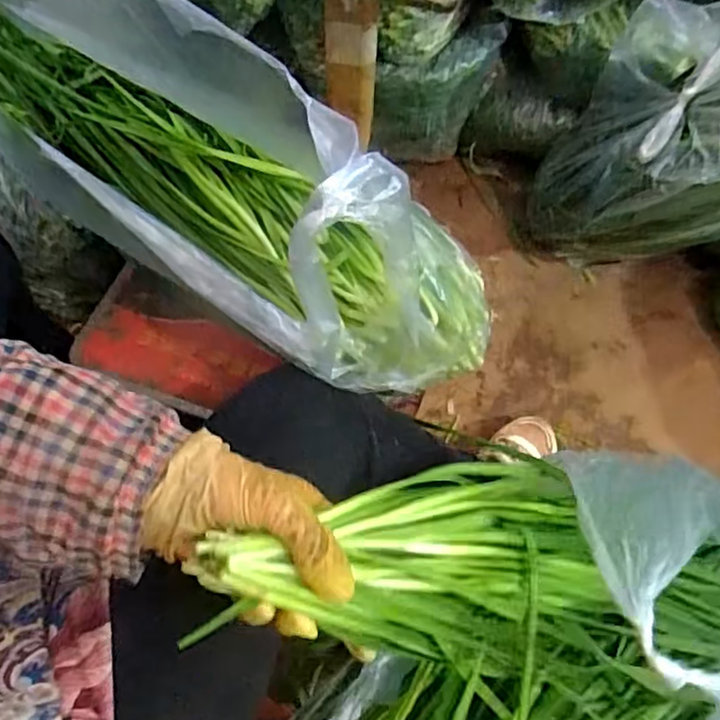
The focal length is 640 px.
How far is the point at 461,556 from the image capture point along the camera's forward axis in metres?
0.36

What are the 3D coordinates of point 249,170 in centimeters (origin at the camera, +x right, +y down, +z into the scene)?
(-8.9, -14.9, 51.2)

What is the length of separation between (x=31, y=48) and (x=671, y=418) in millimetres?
874

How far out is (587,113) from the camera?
0.93m

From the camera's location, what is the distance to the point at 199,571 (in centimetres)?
31.9

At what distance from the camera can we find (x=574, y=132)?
95.3cm

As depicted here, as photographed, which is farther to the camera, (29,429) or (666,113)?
(666,113)

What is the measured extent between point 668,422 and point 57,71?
84.0 centimetres

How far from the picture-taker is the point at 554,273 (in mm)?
971

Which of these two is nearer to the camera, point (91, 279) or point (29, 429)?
point (29, 429)

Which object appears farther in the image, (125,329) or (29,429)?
(125,329)

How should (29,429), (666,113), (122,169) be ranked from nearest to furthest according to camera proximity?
1. (29,429)
2. (122,169)
3. (666,113)

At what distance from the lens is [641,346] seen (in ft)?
3.02

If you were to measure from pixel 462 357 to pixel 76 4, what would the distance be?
42.7cm

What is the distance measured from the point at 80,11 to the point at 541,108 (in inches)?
27.88

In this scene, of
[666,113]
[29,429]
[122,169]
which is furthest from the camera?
[666,113]

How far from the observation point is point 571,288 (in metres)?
0.95

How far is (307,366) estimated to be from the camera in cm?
44.2

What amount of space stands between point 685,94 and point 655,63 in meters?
0.15

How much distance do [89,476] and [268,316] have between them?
0.581 ft

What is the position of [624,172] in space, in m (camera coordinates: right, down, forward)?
(0.334, -0.236, 0.827)

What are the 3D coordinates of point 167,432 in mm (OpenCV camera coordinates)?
(-103, 39, 335)

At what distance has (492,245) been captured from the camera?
1.00 meters
